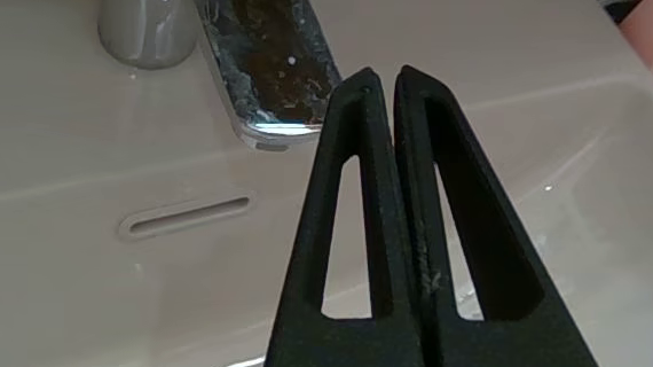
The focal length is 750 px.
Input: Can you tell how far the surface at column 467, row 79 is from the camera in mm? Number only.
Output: 416
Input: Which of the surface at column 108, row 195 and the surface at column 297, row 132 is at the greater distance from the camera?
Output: surface at column 108, row 195
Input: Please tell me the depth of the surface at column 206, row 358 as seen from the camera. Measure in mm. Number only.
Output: 421
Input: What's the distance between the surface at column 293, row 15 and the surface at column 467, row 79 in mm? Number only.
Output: 195
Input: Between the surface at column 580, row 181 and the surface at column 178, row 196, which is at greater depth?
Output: surface at column 580, row 181
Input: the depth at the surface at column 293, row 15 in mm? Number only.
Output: 243
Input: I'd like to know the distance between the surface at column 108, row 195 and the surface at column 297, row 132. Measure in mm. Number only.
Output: 146
